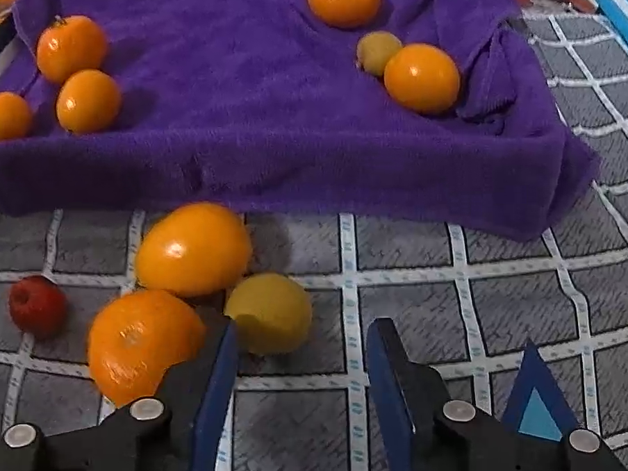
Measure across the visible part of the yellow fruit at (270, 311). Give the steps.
Physical size ≈ 2.7 cm
Edges: (250, 276), (292, 351)
Size in the image = √((292 − 250)² + (351 − 276)²) = 86 px
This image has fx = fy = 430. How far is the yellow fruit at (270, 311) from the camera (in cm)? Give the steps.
Distance = focal length × physical size ÷ size in the image = 430 × 2.7 ÷ 86 = 13.5 cm
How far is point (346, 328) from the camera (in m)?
0.14
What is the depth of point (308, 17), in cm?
23.9
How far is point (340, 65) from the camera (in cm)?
20.9
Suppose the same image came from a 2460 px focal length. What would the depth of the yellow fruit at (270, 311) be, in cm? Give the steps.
Distance = focal length × physical size ÷ size in the image = 2460 × 2.7 ÷ 86 = 77.2 cm
